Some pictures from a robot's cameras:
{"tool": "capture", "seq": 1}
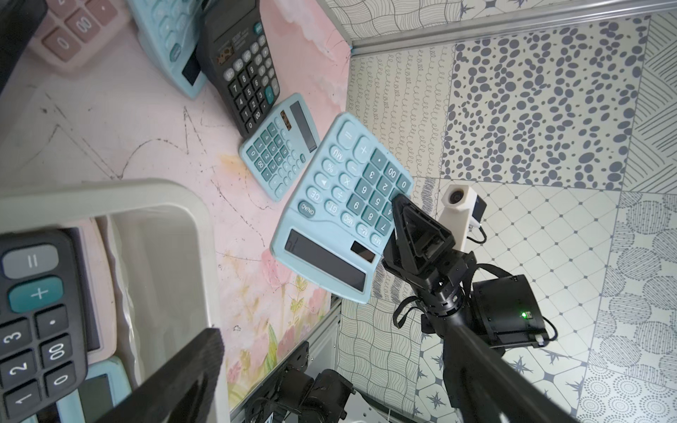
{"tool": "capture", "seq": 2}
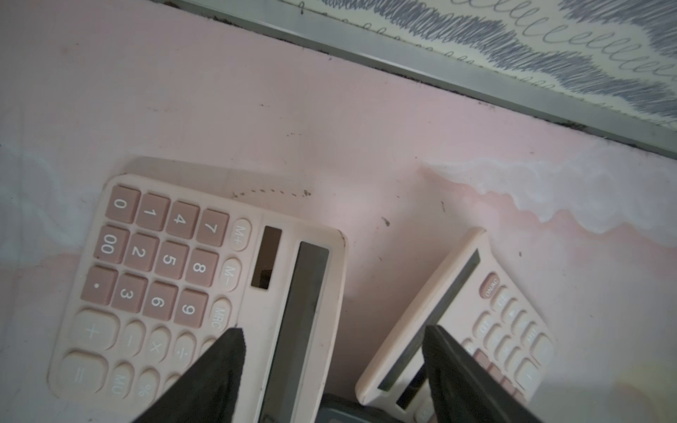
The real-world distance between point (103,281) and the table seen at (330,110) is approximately 167 mm.
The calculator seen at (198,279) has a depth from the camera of 134 mm.
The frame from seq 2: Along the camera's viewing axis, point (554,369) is 202 mm out.
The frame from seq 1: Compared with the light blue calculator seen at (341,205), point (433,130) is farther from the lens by 405 mm.
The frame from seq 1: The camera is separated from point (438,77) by 625 mm.
